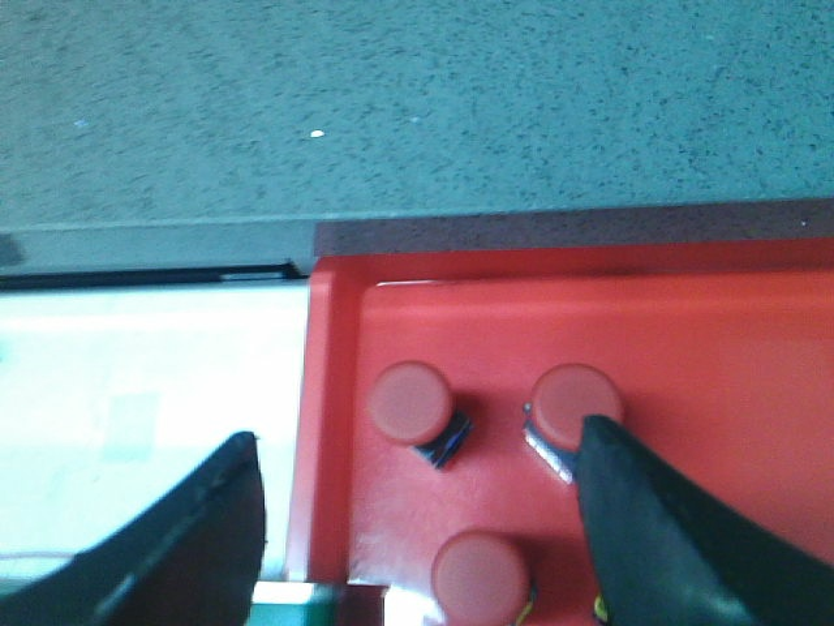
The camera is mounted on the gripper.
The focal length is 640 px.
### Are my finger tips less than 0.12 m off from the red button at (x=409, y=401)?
no

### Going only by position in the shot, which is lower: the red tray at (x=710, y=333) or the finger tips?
the finger tips

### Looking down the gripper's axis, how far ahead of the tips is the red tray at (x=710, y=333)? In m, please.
0.219 m

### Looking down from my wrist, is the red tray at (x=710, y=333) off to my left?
no

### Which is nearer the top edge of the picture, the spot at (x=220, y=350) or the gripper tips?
the spot at (x=220, y=350)

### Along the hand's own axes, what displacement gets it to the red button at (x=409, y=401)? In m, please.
left by 0.005 m, down by 0.068 m, forward by 0.146 m

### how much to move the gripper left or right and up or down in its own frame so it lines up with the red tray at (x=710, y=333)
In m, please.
right by 0.154 m, down by 0.067 m

